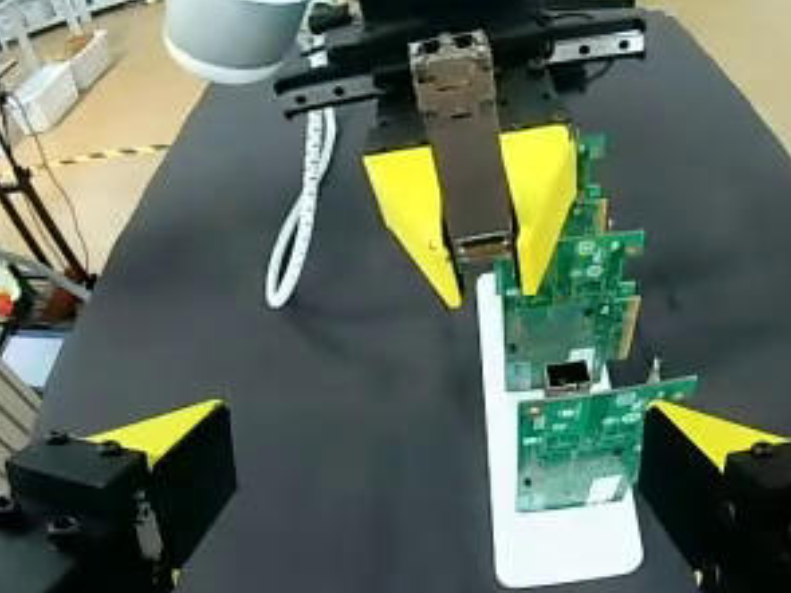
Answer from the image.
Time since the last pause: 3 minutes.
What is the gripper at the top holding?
A long, narrow metal module
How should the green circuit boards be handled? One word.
Gently
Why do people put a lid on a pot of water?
A lid traps heat so the water boils faster.
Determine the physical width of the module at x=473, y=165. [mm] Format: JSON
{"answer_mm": 12}
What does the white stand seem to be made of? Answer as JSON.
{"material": "plastic"}
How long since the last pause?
It has been 3 minutes since the last pause.
